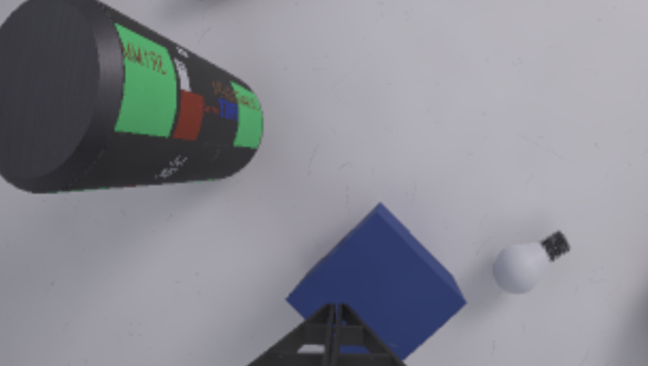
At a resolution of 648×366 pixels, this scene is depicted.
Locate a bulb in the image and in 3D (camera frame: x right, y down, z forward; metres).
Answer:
(527, 262), at (0.088, 0.036, 0.197)

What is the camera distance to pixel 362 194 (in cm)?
22.8

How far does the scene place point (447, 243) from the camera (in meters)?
0.223

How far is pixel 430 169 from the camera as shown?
22.3cm

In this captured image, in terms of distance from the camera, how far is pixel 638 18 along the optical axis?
0.669 ft

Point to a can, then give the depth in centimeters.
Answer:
[105, 103], 10.3 centimeters

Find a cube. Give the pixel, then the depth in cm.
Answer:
(383,284), 17.9 cm

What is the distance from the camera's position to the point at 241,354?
24.0 centimetres
